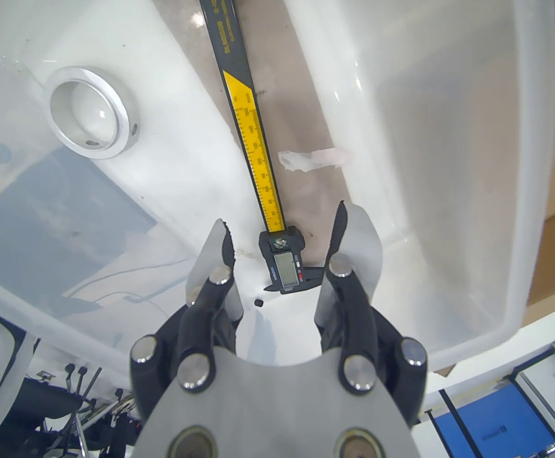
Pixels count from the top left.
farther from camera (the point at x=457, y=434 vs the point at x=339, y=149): point at x=457, y=434
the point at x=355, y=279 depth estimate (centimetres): 8.4
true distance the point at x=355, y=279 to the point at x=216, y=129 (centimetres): 11.8
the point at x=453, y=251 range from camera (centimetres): 13.3
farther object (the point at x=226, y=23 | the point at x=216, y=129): point at x=216, y=129
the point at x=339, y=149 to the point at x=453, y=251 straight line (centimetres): 9.8
